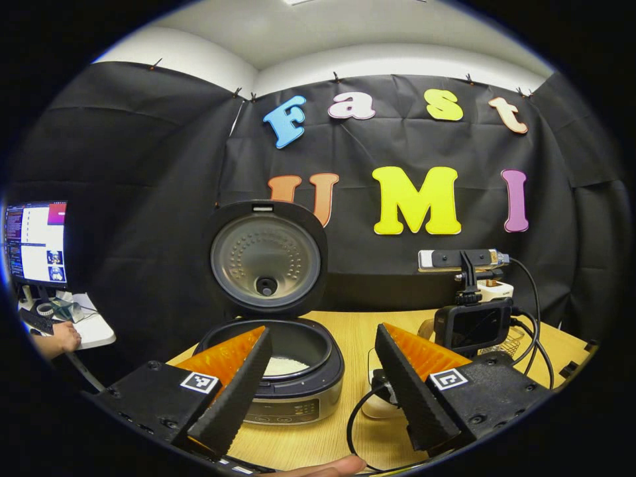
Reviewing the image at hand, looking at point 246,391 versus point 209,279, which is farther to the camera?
point 209,279

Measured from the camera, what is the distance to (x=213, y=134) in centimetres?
85.9

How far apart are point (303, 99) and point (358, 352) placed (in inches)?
47.52

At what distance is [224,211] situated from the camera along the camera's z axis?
0.981ft

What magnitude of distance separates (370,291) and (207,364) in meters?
0.719

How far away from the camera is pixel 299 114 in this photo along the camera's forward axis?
0.856m

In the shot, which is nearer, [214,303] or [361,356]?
[361,356]

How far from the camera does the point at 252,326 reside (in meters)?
0.339

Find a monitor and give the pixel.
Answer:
(36, 244)

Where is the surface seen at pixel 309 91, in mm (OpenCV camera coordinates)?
(-52, -870, 839)

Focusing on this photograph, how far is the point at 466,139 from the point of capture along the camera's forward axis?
58.6 centimetres

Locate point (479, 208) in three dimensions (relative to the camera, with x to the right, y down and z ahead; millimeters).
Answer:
(580, -125, 586)

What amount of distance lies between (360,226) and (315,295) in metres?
0.443

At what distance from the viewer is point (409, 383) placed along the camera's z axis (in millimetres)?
67

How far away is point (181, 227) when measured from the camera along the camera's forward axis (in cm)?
78.4

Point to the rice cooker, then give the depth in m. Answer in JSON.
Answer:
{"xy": [294, 384], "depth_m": 0.171}

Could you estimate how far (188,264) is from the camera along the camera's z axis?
0.804m

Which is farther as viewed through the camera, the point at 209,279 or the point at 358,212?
the point at 358,212

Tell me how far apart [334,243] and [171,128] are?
0.951 metres
